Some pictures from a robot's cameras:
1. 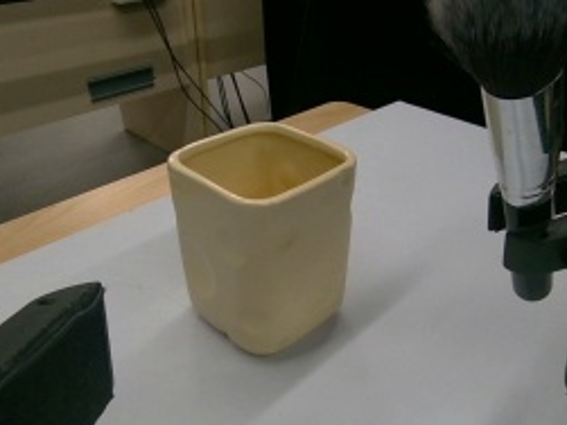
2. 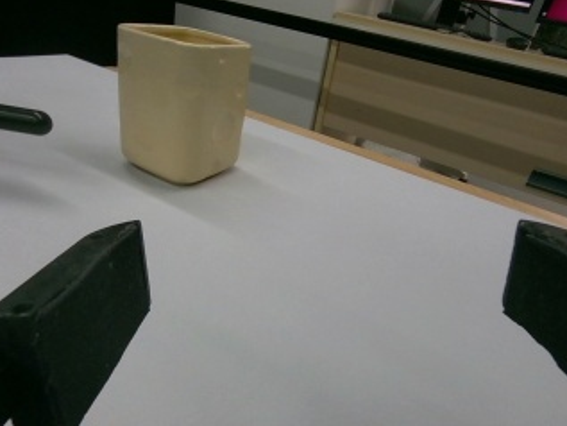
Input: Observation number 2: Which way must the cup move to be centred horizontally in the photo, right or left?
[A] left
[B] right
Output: B
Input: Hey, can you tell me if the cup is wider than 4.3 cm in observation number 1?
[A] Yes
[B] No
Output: A
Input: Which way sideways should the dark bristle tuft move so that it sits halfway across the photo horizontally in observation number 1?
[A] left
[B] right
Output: A
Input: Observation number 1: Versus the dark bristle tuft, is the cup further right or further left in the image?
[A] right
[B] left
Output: B
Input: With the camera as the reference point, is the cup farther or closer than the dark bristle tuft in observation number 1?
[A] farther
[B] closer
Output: A
